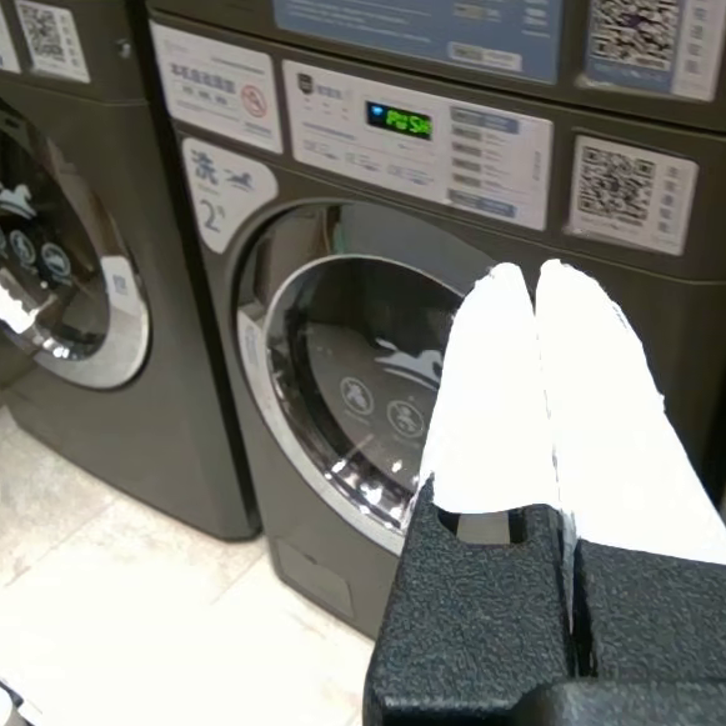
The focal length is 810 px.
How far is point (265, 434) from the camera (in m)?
1.179
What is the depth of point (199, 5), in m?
0.792
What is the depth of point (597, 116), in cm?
64.3
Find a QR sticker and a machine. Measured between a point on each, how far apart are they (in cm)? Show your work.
QR sticker: at (637, 3), depth ≈ 57.9 cm
Machine: at (20, 121), depth ≈ 110.4 cm
Difference across the image ≈ 74.1 cm
Depth difference = 110.4 − 57.9 = 52.5 cm
Total distance = √(difference across the image² + depth difference²) = √(74.1² + 52.5²) = 90.8 cm
